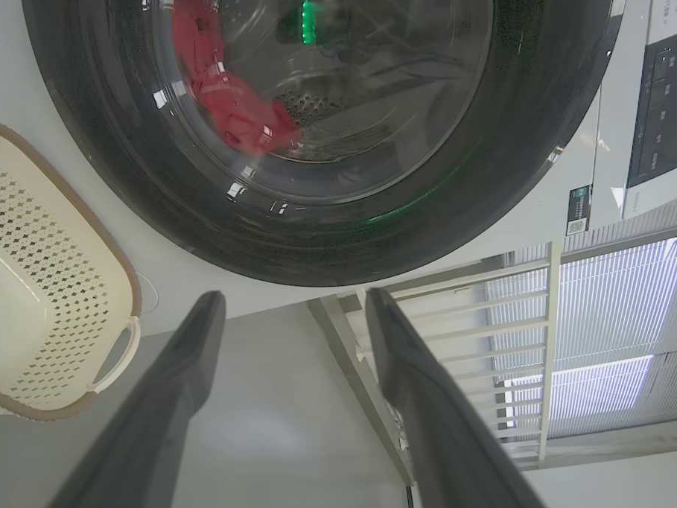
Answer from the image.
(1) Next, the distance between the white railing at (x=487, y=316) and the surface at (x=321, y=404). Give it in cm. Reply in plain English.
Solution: My estimate is 96.6cm.
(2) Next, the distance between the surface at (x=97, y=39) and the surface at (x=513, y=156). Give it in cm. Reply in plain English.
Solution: My estimate is 38.7cm.
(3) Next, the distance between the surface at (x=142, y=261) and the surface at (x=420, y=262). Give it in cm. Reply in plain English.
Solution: My estimate is 36.9cm.
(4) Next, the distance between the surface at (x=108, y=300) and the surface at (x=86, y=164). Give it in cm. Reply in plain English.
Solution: My estimate is 18.5cm.
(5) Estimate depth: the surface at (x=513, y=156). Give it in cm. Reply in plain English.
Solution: It's 34.9cm away.
